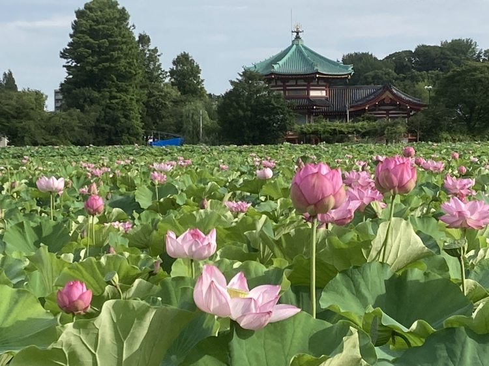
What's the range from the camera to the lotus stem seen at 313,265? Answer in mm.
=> 2208 millimetres.
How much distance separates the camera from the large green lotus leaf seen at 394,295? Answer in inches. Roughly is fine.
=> That's 88 inches.
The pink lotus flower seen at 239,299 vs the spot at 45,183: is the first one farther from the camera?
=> No
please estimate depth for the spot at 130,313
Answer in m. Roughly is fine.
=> About 2.17 metres.
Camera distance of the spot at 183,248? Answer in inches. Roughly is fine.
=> Maybe 88 inches.
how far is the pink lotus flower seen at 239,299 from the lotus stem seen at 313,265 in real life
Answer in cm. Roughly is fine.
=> It's about 21 centimetres.
